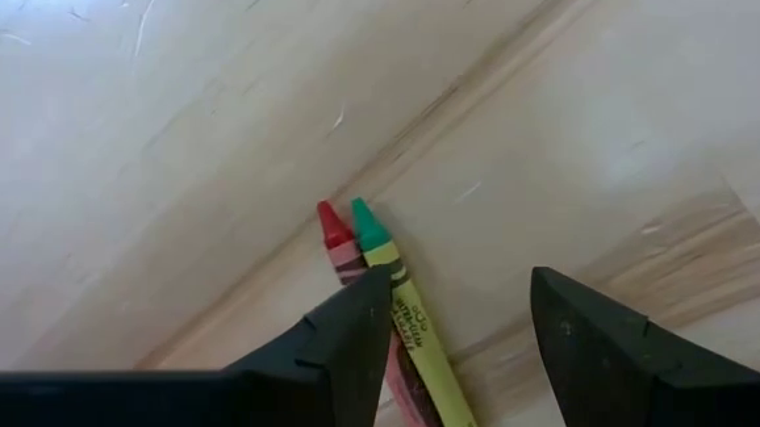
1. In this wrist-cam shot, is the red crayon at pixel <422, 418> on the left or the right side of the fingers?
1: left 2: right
1
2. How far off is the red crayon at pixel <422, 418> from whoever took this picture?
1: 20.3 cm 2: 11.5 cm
2
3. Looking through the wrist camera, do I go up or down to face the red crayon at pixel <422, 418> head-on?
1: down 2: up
1
